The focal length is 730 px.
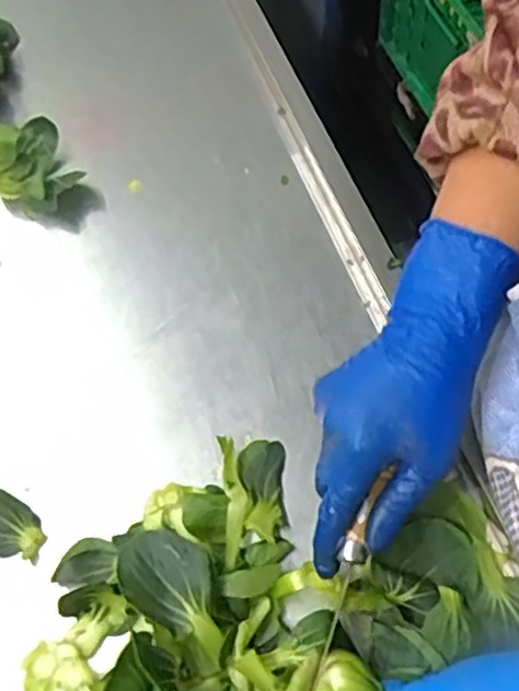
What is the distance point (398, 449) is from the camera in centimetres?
35.7

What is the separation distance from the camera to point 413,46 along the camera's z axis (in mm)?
1234

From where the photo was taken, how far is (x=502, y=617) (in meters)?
0.39

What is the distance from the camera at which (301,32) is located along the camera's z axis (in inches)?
53.83

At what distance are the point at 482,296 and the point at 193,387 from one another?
0.654 ft

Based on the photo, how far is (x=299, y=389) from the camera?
0.47 metres

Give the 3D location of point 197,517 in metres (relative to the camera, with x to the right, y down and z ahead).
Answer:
(-0.036, 0.101, 0.424)

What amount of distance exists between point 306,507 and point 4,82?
1.488 ft

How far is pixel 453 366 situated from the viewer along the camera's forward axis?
362 millimetres

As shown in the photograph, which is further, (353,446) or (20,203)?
(20,203)

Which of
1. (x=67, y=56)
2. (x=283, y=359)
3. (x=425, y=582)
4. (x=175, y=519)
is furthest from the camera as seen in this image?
(x=67, y=56)

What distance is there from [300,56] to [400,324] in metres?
1.08

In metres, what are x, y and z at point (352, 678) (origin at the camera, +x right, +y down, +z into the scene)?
(0.045, 0.162, 0.347)

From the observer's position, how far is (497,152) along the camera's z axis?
36.8cm

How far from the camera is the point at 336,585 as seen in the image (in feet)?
1.27

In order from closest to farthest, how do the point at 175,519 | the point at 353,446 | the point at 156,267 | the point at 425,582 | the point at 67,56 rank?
1. the point at 353,446
2. the point at 425,582
3. the point at 175,519
4. the point at 156,267
5. the point at 67,56

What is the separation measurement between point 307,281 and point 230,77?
0.22 meters

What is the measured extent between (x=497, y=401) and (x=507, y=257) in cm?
7.3

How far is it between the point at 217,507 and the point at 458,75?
0.901ft

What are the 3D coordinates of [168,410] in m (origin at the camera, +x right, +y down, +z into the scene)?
(-0.058, 0.043, 0.473)

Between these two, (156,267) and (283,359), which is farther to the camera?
(156,267)

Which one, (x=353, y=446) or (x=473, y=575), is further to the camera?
(x=473, y=575)

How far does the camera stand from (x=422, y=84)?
1251 mm
